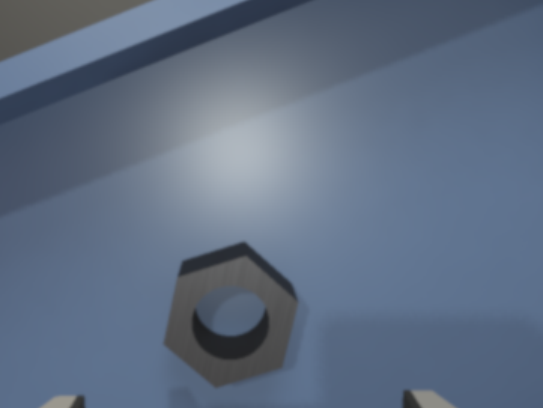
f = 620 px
Operator: i need the depth for the spot at column 306, row 6
Use cm.
Robot: 19.7 centimetres.
Operator: How far are the nut seen at column 239, row 348 and the spot at column 202, row 152 from each other, in cm?
Robot: It's about 6.6 centimetres.
Operator: Give me the range from the camera to the bin seen at column 352, row 146. Use cm.
Robot: Somewhere near 20.5 centimetres.
Operator: Measure the bin seen at column 352, row 146 to the spot at column 197, row 118, straight line. Use cm.
Robot: approx 5.2 centimetres
Operator: please estimate depth for the nut seen at column 239, row 348
Use cm.
Robot: The depth is 20.2 centimetres.
Operator: Would you say the spot at column 263, row 297 sits under 11 centimetres away from the camera? Write 1 for yes and 0 for no.
Robot: 0
Operator: Could you estimate how far the spot at column 366, row 50 is from the camera, in cm?
Robot: Roughly 20.1 centimetres from the viewpoint.
